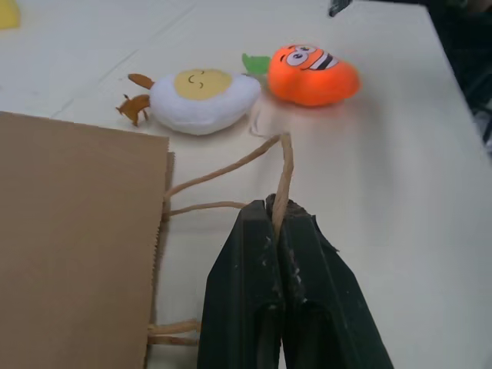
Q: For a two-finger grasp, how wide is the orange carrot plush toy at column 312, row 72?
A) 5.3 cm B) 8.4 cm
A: A)
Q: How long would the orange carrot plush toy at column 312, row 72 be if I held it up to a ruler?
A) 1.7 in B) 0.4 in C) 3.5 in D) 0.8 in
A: C)
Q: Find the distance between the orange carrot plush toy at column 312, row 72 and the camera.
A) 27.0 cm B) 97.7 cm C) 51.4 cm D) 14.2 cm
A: A)
